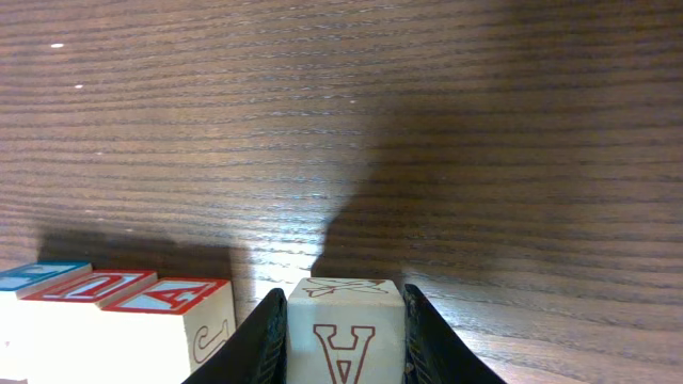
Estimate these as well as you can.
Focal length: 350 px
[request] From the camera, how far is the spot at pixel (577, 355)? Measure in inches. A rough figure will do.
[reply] 4 in
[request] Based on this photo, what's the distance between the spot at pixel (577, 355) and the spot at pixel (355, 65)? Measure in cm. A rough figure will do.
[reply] 11 cm
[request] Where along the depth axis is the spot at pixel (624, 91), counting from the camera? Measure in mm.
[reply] 96 mm
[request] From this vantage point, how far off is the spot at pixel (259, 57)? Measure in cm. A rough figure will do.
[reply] 12 cm
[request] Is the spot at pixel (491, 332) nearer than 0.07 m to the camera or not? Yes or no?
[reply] no
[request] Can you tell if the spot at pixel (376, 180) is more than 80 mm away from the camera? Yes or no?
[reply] yes
